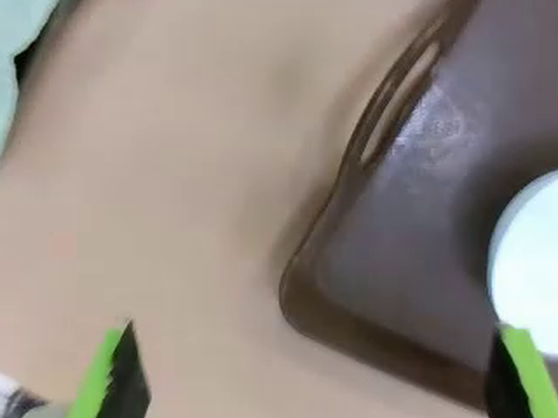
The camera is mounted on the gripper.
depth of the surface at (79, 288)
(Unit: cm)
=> Looks like 38.8 centimeters.
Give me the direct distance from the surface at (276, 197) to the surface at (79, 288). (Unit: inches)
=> Around 5.5 inches, point to point.
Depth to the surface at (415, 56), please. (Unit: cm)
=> The surface at (415, 56) sits about 31.3 centimeters away.
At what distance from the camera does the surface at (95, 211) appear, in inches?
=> It's roughly 14.6 inches from the lens.
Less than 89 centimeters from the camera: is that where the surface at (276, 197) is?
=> yes
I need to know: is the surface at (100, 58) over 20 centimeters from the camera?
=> yes
